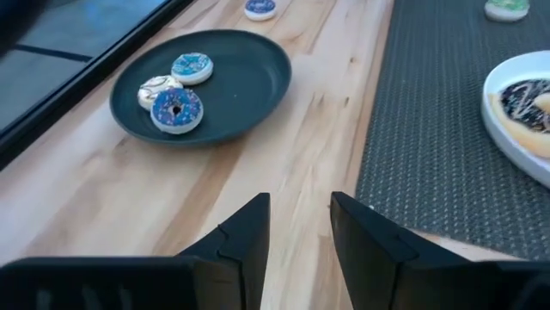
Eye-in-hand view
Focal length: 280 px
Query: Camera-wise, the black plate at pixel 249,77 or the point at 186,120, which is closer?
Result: the point at 186,120
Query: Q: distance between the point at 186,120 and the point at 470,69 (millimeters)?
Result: 318 mm
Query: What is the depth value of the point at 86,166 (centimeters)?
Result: 26.6 cm
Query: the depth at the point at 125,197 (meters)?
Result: 0.241 m
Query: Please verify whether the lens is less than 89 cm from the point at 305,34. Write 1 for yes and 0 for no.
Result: 1
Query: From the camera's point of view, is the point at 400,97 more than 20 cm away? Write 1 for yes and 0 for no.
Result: 1
